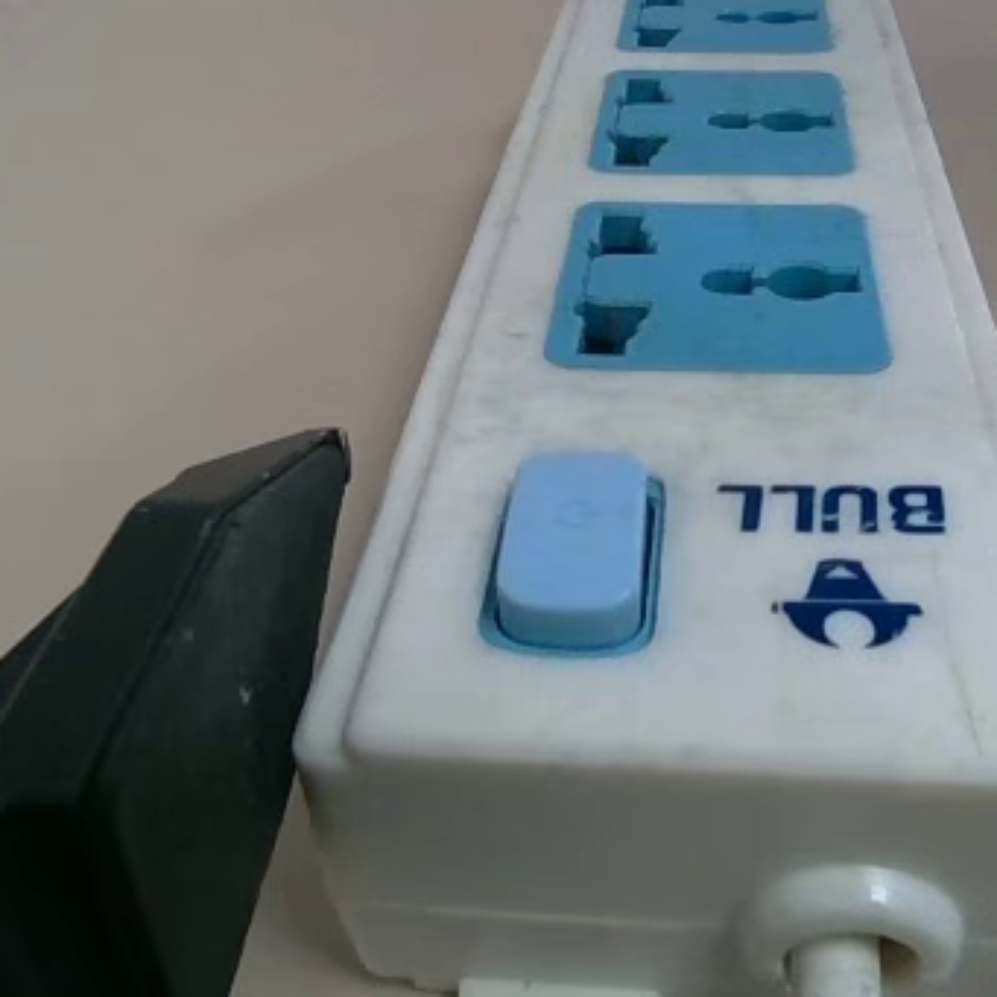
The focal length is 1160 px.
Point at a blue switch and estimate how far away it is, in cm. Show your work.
Position in the image: (571, 586)
Edge pixels: (499, 546), (654, 558)
Apparent span = √((654 − 499)² + (558 − 546)²) = 155 px
Physical span ≈ 1.1 cm
Distance from the camera = focal length × physical span / apparent span = 1160 × 1.1 / 155 = 8.2 cm
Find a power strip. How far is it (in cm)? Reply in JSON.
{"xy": [709, 703], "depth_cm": 7.7}
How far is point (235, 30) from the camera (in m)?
0.269
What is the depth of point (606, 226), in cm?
13.2
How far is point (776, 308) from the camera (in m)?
0.116
